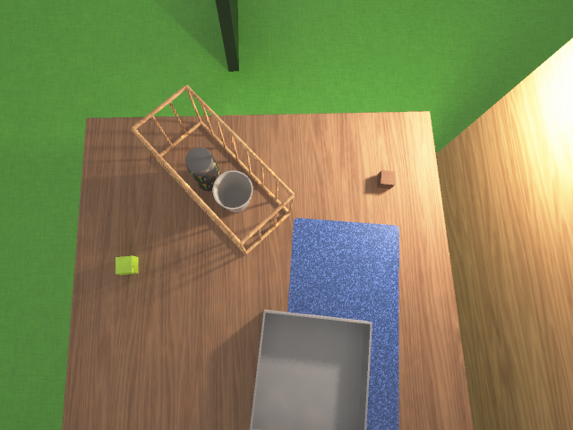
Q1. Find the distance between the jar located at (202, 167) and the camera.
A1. 779 mm

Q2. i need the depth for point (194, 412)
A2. 808 mm

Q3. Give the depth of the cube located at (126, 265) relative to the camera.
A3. 832 mm

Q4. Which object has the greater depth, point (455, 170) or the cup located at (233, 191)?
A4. point (455, 170)

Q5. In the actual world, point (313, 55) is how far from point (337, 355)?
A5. 1648 mm

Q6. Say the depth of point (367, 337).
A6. 822 mm

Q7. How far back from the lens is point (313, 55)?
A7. 1981 mm

